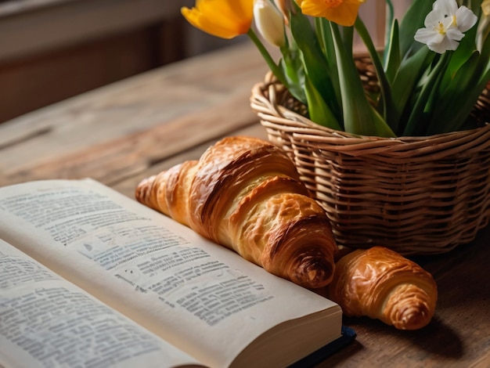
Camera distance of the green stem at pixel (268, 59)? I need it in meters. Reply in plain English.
Looking through the camera, the green stem at pixel (268, 59) is about 0.969 meters away.

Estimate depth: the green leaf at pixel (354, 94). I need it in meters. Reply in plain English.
Looking through the camera, the green leaf at pixel (354, 94) is about 0.905 meters away.

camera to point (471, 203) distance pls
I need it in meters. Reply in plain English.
Point (471, 203) sits 0.946 meters from the camera.

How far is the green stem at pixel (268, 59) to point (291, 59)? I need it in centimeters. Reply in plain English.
Measured in 3D, the distance from the green stem at pixel (268, 59) to point (291, 59) is 3.1 centimeters.

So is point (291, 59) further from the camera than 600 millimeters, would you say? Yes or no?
yes

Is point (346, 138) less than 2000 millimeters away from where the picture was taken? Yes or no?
yes

